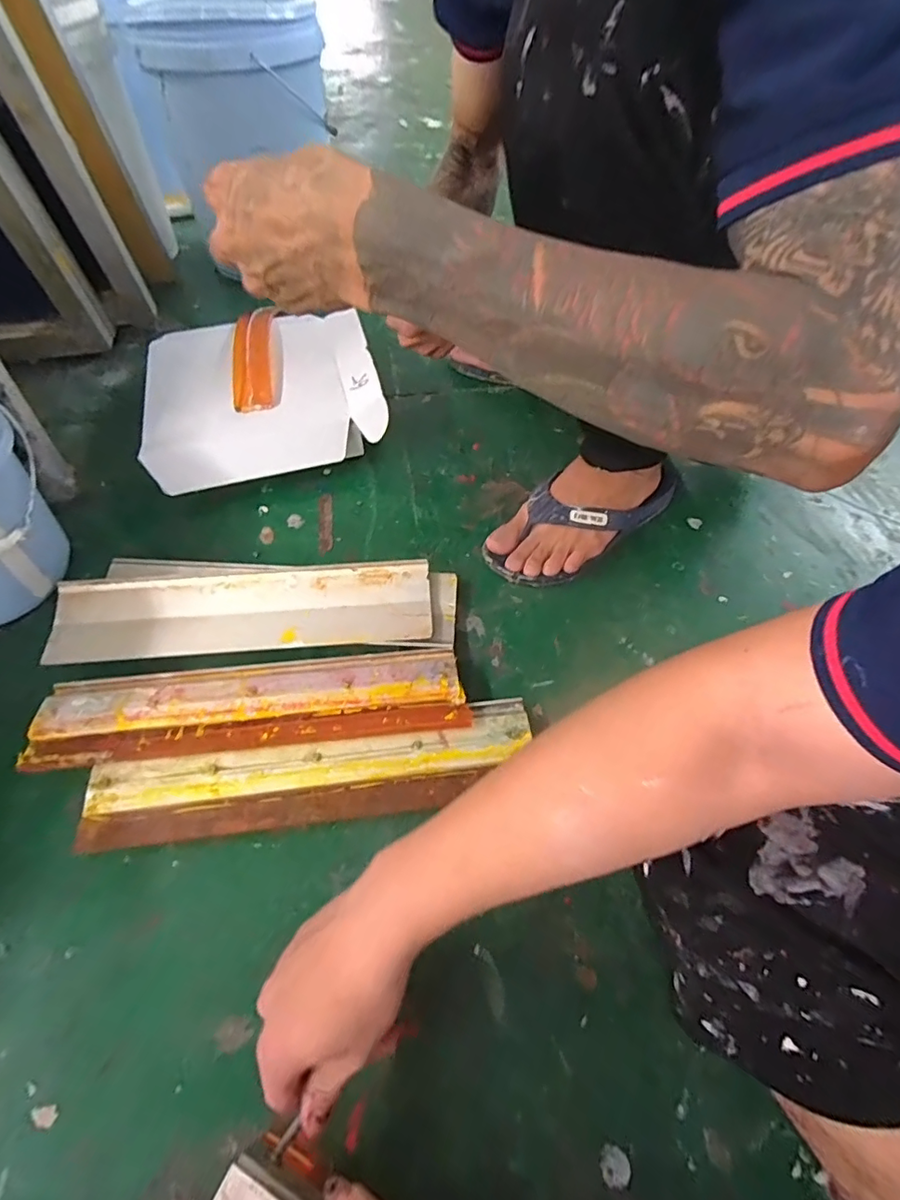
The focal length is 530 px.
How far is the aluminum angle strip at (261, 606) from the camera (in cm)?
56.0
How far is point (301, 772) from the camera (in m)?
0.475
